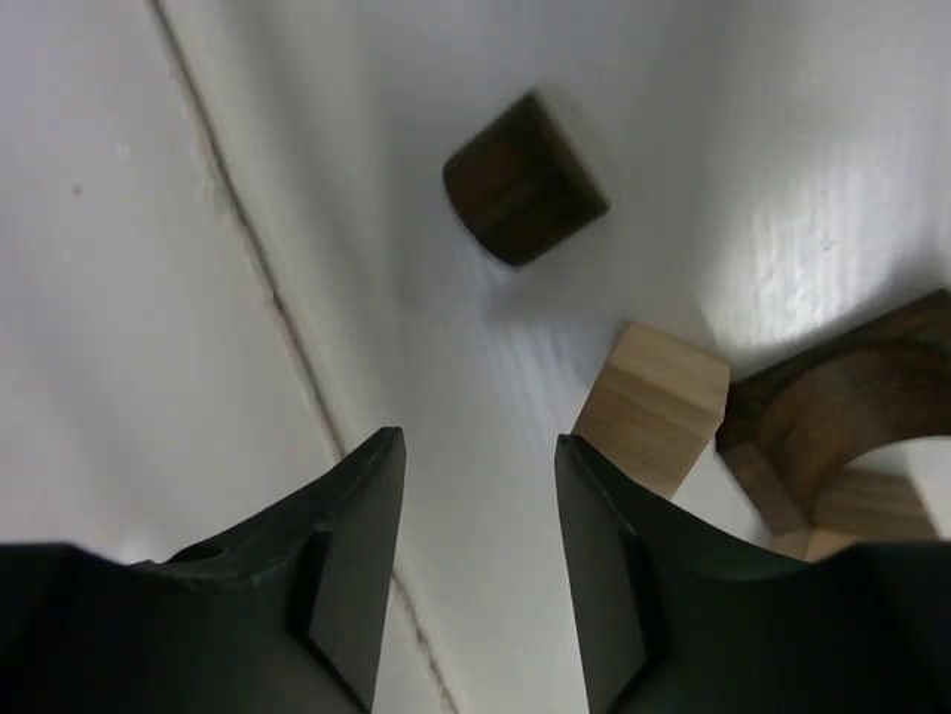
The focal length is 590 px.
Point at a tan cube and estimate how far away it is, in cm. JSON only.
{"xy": [651, 405], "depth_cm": 14.6}
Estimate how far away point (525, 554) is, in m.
0.211
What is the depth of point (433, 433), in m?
0.200
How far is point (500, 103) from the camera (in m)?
0.146
